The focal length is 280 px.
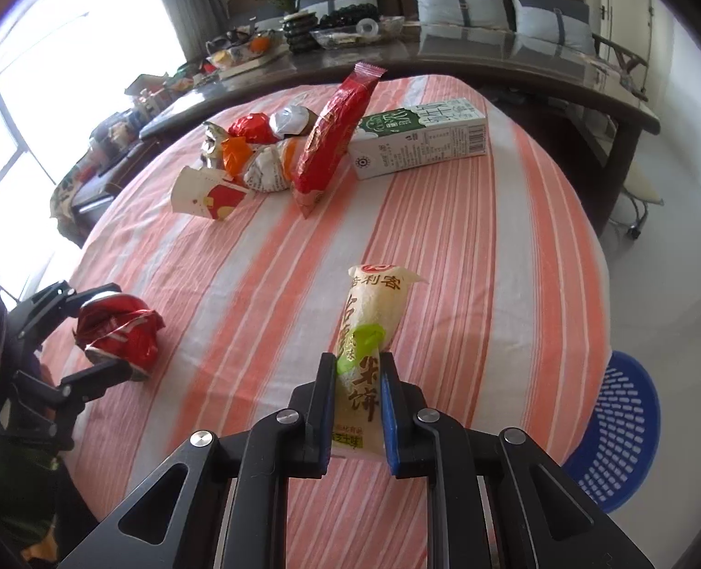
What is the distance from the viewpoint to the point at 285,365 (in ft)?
0.506

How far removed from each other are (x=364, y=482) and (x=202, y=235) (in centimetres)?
23.5

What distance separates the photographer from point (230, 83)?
54.9 cm

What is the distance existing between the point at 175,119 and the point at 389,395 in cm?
80.1

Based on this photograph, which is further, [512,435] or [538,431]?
[538,431]

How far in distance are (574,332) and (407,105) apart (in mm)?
312

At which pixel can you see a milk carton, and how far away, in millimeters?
(426, 137), 196 millimeters

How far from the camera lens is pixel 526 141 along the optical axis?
0.728 ft

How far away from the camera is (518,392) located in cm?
11.4

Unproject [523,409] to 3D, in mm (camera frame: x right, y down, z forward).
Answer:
(84, 61, 109)

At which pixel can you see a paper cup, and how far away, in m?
(209, 198), 0.226 m

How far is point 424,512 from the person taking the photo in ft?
0.315

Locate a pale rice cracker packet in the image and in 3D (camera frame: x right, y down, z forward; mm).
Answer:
(375, 316), at (10, 13, 115)

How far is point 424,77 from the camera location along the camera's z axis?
0.338 meters

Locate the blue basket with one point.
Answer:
(619, 426)

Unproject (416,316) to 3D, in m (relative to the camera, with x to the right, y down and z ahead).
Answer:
(0.036, 0.017, 0.152)

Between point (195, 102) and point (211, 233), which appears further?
point (195, 102)

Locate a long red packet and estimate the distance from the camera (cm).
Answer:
(329, 137), 17.9 cm

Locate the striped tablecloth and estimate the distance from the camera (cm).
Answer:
[472,260], 16.0 cm

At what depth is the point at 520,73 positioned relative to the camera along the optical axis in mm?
310

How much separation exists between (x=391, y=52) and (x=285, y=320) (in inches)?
21.87

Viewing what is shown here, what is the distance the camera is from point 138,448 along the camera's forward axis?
134 mm

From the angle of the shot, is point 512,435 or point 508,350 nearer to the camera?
point 512,435
